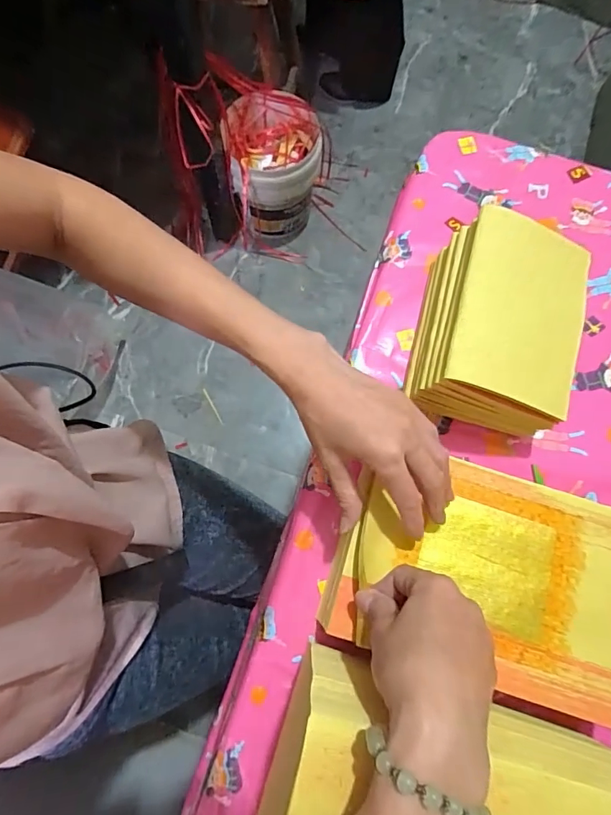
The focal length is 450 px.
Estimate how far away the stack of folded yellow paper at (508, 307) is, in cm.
40.8
